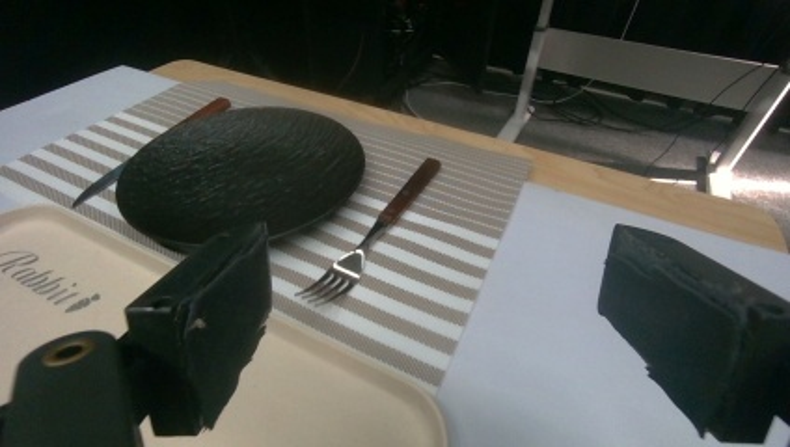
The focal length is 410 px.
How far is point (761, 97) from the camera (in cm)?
127.3
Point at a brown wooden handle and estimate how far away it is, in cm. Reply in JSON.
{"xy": [412, 189], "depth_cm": 36.1}
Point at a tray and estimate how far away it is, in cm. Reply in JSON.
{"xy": [317, 397], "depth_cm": 22.8}
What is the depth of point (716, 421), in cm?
6.6
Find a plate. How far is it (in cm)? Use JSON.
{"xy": [259, 162], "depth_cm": 38.6}
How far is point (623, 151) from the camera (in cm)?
160.8
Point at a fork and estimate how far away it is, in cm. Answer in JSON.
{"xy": [341, 276], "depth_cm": 29.5}
